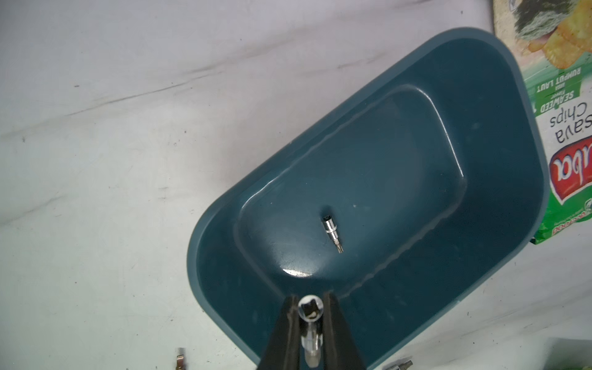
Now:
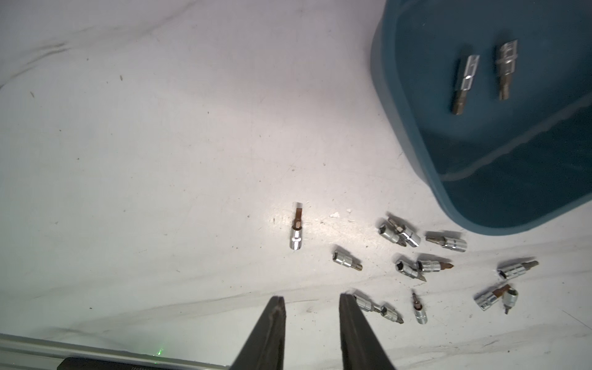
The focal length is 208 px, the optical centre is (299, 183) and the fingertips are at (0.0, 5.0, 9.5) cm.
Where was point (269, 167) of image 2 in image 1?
[146, 321]
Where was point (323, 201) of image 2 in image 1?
[206, 343]
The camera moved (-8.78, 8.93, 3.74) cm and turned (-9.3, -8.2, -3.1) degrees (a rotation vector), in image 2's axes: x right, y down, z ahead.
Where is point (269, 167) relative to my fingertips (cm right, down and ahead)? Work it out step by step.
In image 1: (146, 321)
Lens distortion: small, but non-square pixels can throw off triangulation
Depth by eye ≈ 18.3 cm
Right of the camera = (x - centre x) · depth / focal length = (269 - 299) · 18.3 / 208 = -2.6 cm
Down from the camera = (y - centre y) · depth / focal length = (167 - 183) · 18.3 / 208 = -1.4 cm
Offset = (right, down, depth) - fingertips = (-2.6, -1.4, 18.3) - (0.0, 5.0, 9.5) = (-2.6, -6.4, 8.8) cm
Between the fingers? no
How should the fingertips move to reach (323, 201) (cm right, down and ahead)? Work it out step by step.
In image 1: (206, 343)
Lens distortion: small, but non-square pixels can throw off triangulation
Depth by eye ≈ 19.5 cm
Right of the camera = (x - centre x) · depth / focal length = (323 - 299) · 19.5 / 208 = 2.2 cm
Down from the camera = (y - centre y) · depth / focal length = (201 - 183) · 19.5 / 208 = 1.7 cm
Offset = (right, down, depth) - fingertips = (2.2, 1.7, 19.5) - (0.0, 5.0, 9.5) = (2.2, -3.3, 10.0) cm
Between the fingers? no
